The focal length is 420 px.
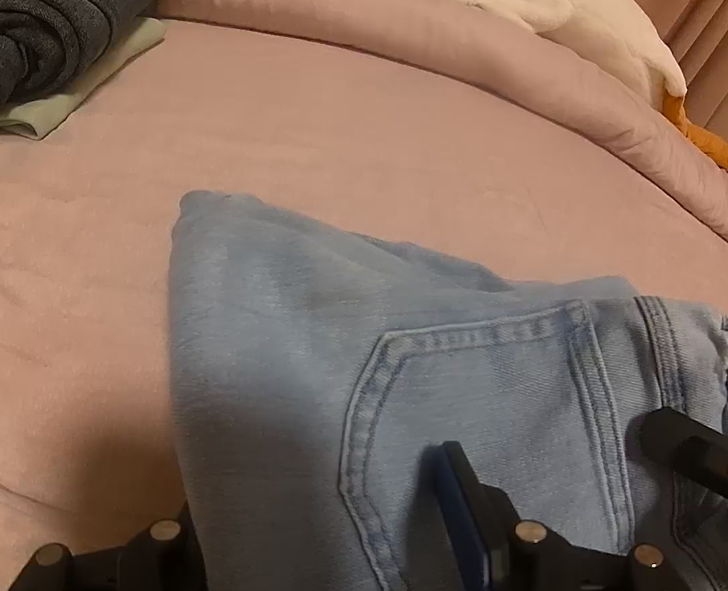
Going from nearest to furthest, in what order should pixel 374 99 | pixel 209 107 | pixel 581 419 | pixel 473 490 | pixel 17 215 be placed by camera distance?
1. pixel 473 490
2. pixel 581 419
3. pixel 17 215
4. pixel 209 107
5. pixel 374 99

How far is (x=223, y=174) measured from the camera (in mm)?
191

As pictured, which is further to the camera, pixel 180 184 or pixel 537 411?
pixel 180 184

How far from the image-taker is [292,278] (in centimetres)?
13.4

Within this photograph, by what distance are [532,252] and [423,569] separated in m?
0.189

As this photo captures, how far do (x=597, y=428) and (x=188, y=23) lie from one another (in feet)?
1.430

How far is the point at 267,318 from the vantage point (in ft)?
0.402

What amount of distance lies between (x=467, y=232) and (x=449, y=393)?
120 mm

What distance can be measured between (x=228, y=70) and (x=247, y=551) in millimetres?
301

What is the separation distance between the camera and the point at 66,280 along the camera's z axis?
13.1 cm

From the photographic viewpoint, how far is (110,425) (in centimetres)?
10.7

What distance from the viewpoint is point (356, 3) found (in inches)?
12.46

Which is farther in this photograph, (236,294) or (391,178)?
(391,178)

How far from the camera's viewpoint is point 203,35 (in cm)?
29.6

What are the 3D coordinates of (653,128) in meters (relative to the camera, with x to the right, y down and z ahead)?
(0.377, -0.235, 0.416)

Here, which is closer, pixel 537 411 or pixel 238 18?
pixel 537 411

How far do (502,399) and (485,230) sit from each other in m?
0.128

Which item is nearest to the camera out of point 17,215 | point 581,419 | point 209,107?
point 581,419

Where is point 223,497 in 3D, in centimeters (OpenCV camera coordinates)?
(-3.5, 4.9, 9.0)

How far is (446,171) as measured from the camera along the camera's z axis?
0.254 metres

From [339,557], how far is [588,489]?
8.3 cm

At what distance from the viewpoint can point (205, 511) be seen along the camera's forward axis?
0.282 feet

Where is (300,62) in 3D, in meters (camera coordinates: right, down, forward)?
(-0.050, -0.192, 0.299)
